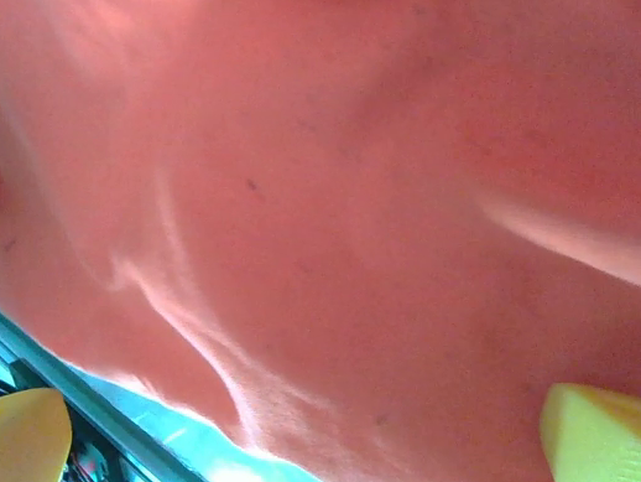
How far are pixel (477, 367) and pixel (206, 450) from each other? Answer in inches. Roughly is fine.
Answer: Around 8 in.
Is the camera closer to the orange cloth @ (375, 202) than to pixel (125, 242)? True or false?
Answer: True.
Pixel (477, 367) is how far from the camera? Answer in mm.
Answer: About 111 mm.
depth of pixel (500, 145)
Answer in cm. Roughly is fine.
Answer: 9 cm, roughly.
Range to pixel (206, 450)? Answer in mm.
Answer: Close to 266 mm.
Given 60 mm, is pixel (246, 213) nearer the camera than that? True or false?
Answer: False.
